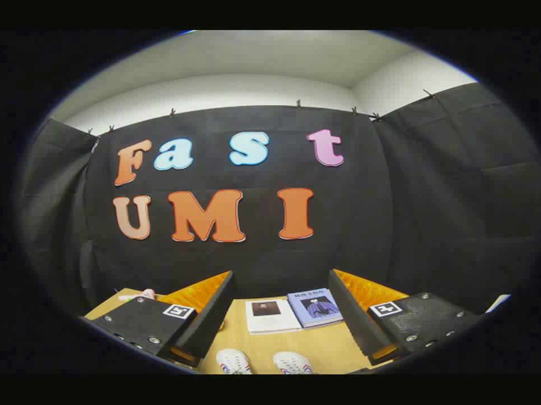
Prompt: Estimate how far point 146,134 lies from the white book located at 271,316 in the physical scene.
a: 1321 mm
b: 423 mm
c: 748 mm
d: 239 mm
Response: a: 1321 mm

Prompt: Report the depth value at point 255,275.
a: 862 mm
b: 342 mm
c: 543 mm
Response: a: 862 mm

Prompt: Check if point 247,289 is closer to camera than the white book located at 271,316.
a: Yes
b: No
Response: b: No

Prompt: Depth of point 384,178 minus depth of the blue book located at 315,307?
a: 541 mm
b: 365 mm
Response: b: 365 mm

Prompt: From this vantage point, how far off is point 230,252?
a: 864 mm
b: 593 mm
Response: a: 864 mm

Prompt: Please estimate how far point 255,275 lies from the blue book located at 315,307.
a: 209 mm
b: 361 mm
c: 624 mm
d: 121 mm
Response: b: 361 mm

